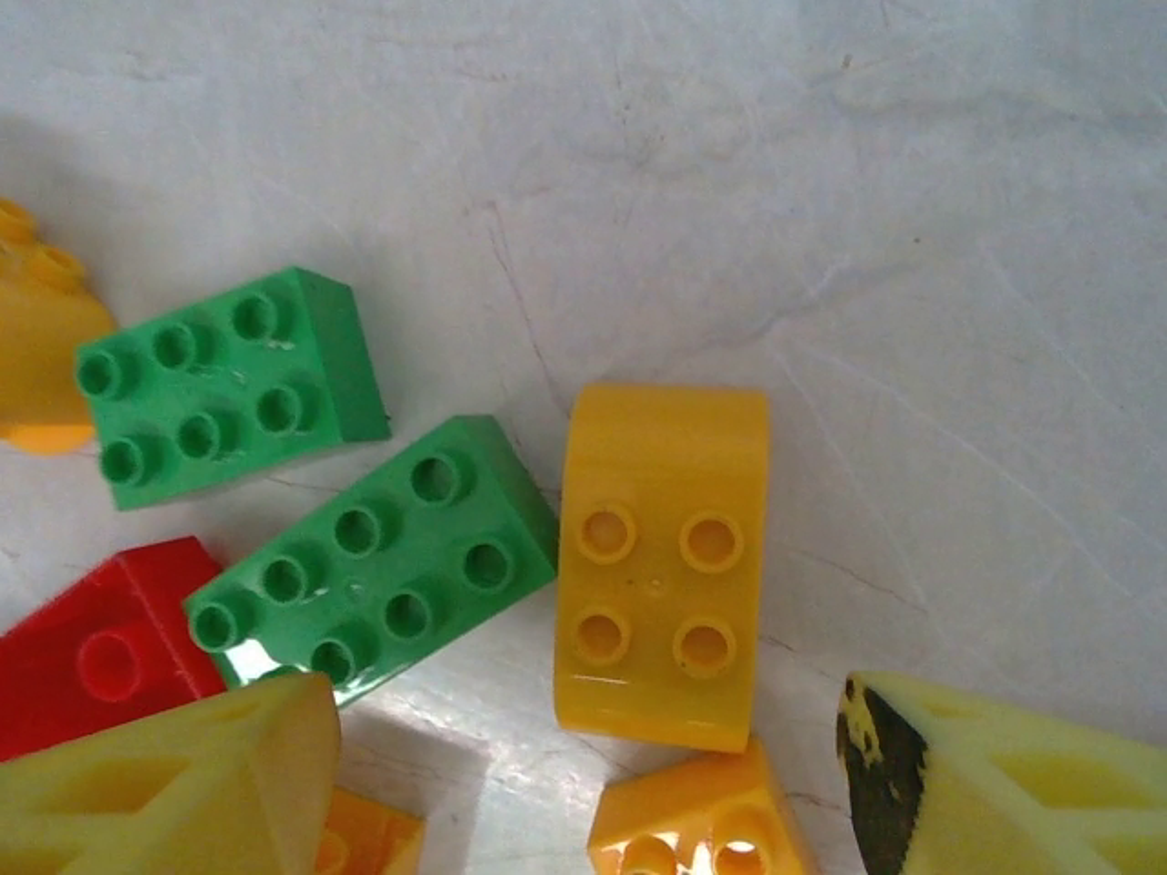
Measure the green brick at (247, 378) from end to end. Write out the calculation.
Actual size ~ 5.1 cm
Edge pixels: (95, 421), (365, 345)
Size in the image = sqrt((365 - 95)**2 + (421 - 345)**2) = 280 px
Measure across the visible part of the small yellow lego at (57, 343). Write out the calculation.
Actual size ~ 4.2 cm
Edge pixels: (57, 248), (57, 451)
Size in the image = 451 - 248 = 203 px
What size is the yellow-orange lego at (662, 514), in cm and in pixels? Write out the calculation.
Actual size ~ 5.8 cm
Edge pixels: (648, 741), (671, 388)
Size in the image = sqrt((671 - 648)**2 + (741 - 388)**2) = 354 px
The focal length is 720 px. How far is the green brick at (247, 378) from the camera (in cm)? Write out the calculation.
Depth = focal length * actual size / size in the image = 720 * 5.1 / 280 = 13.1 cm
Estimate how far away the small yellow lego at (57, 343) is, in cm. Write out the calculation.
Depth = focal length * actual size / size in the image = 720 * 4.2 / 203 = 14.9 cm
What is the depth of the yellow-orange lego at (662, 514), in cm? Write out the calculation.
Depth = focal length * actual size / size in the image = 720 * 5.8 / 354 = 11.8 cm
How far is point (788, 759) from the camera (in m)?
0.128
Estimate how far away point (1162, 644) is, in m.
0.116
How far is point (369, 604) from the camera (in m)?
0.122
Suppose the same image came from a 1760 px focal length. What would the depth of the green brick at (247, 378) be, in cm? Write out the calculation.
Depth = focal length * actual size / size in the image = 1760 * 5.1 / 280 = 32.1 cm
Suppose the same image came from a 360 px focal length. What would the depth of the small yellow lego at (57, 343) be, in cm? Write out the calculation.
Depth = focal length * actual size / size in the image = 360 * 4.2 / 203 = 7.4 cm
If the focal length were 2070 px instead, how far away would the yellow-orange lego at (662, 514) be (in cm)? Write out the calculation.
Depth = focal length * actual size / size in the image = 2070 * 5.8 / 354 = 33.9 cm
